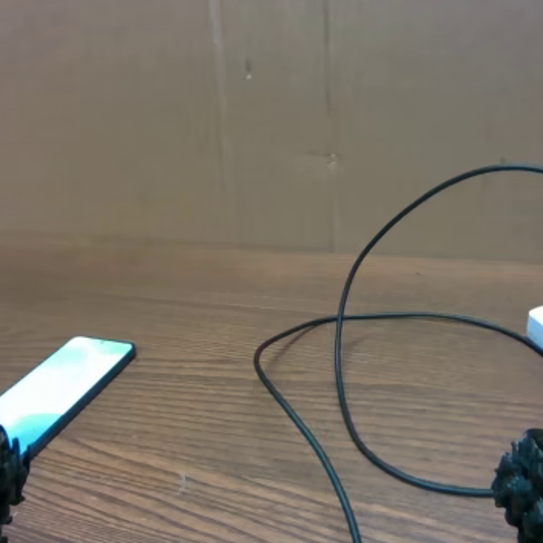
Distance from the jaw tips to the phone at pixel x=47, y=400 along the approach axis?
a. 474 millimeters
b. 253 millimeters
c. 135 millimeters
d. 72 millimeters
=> b. 253 millimeters
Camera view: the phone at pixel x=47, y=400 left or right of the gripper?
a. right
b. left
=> b. left
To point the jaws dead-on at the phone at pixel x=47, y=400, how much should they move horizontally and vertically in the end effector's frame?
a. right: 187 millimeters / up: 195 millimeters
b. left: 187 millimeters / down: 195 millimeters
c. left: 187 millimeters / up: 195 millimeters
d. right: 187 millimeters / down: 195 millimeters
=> b. left: 187 millimeters / down: 195 millimeters
